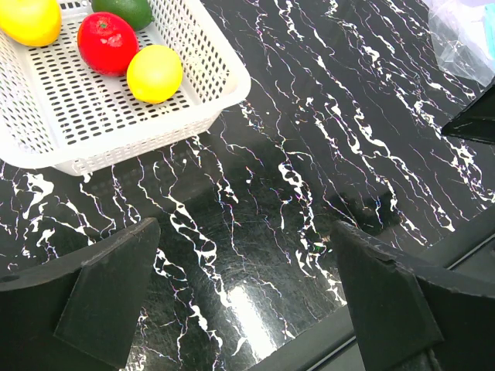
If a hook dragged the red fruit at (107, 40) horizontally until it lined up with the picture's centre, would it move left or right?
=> right
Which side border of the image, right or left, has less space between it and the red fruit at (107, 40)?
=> left
